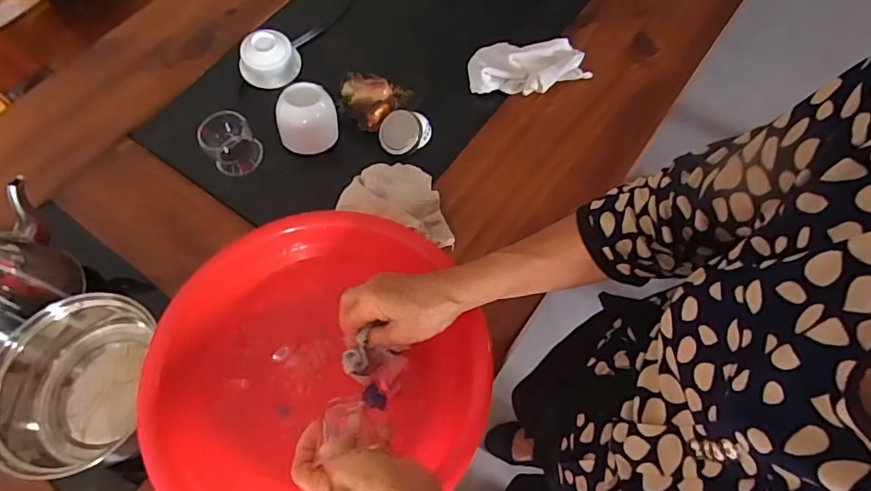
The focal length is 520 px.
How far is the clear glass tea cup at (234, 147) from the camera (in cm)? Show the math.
Opposite edges: (211, 114), (248, 174)
Physical size ≈ 9.0 cm
Size in the image = sqrt((248 - 211)^2 + (174 - 114)^2) = 70 px
Depth = focal length * physical size / size in the image = 520 * 9.0 / 70 = 66.9 cm
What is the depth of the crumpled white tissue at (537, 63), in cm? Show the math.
Opposite edges: (469, 83), (592, 73)
Physical size ≈ 16.7 cm
Size in the image = sqrt((592 - 469)^2 + (83 - 73)^2) = 123 px
Depth = focal length * physical size / size in the image = 520 * 16.7 / 123 = 70.6 cm
